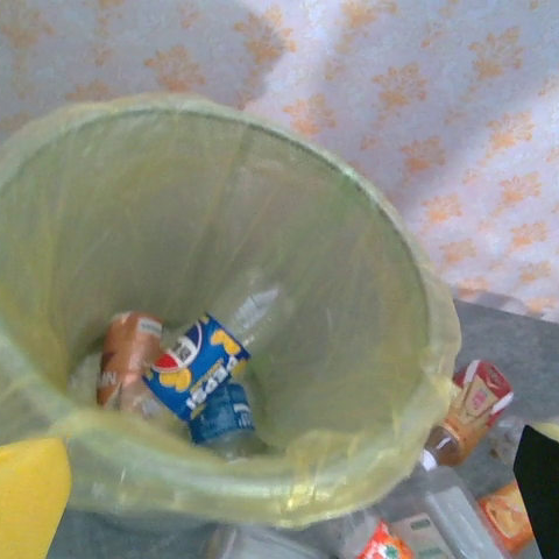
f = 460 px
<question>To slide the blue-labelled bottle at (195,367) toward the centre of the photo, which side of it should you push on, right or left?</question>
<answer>Left</answer>
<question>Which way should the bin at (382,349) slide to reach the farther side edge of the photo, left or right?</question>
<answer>Left</answer>
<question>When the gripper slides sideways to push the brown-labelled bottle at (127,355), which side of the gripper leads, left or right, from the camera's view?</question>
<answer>Left</answer>
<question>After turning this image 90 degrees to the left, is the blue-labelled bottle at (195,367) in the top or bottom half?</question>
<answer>Bottom</answer>
